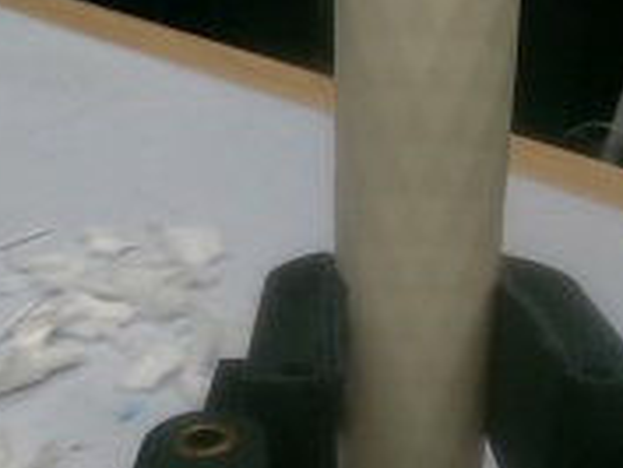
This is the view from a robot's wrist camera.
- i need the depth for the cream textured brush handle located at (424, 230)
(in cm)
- 9.0 cm
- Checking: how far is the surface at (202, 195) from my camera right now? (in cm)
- 40.3 cm
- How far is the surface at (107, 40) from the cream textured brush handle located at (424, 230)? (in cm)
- 57.5 cm
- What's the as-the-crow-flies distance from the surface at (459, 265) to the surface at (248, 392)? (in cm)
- 3.1 cm
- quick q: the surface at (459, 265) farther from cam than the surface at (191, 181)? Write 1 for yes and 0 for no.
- 0
